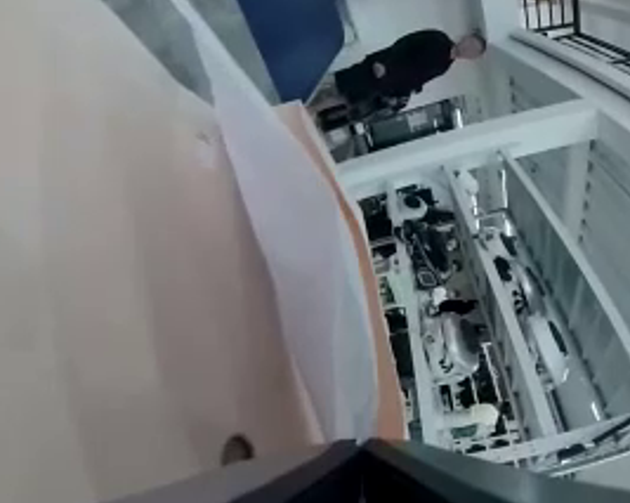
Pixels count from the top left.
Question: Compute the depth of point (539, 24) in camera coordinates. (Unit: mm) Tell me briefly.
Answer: Maybe 3753 mm.

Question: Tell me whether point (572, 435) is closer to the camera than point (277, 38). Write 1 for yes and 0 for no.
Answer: 0

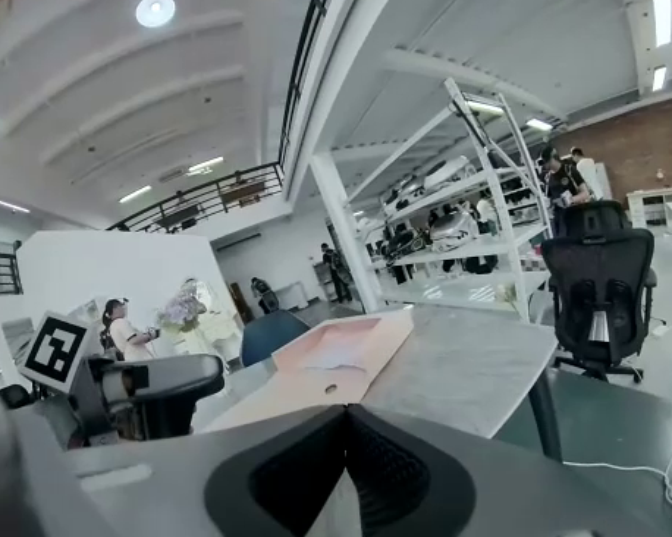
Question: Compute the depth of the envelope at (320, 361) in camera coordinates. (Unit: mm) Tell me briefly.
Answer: Maybe 547 mm.

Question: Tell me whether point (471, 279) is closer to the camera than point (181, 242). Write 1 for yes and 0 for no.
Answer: 1

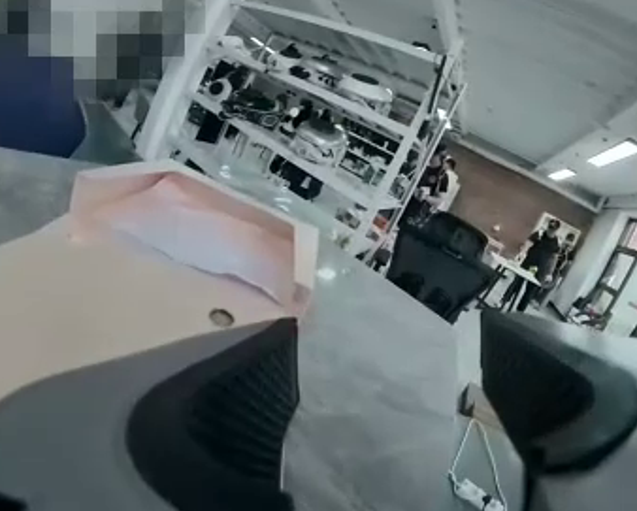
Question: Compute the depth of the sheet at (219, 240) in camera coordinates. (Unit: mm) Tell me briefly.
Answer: Maybe 443 mm.

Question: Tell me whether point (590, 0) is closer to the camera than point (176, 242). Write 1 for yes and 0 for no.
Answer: 0

